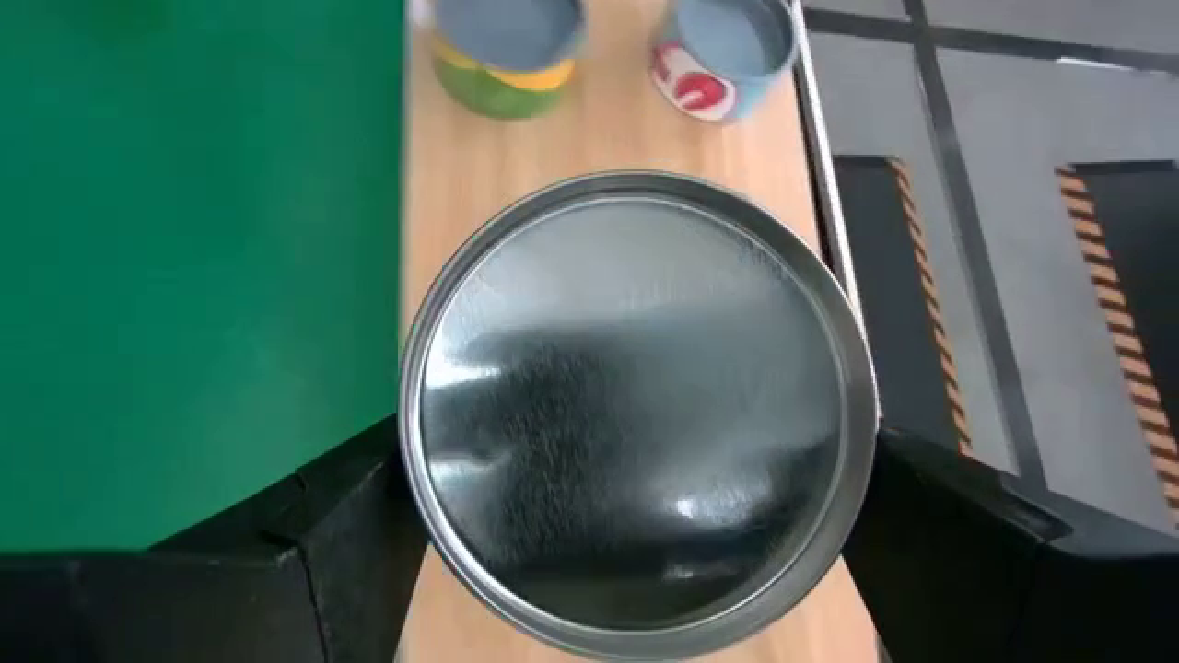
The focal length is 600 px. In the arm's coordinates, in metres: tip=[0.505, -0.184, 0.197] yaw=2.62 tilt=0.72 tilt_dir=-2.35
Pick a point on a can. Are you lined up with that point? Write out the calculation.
Can: pixel (636, 406)
Where the gripper would land, going straight down: (639, 430)
Error right in the picture ≈ -0.008 m
Error up in the picture ≈ -0.001 m
Picture right, in the arm's axes = (cos(yaw), sin(yaw)) = (cos(2.62), sin(2.62)) = (-0.867, 0.498)
Picture up, in the arm's axes = (-sin(yaw), cos(yaw)) = (-0.498, -0.867)
Move = error right · picture right + error up · picture up = -0.008 · (-0.867, 0.498) + (-0.001) · (-0.498, -0.867) = (0.007, -0.003) m
Goal = tip + move = (0.505, -0.184) + (0.007, -0.003) = (0.512, -0.187) m
Distance to move = √(0.007² + (-0.003)²) = 0.008 m
Lined up (within 0.02 m)? 0.008 < 0.02, so yes
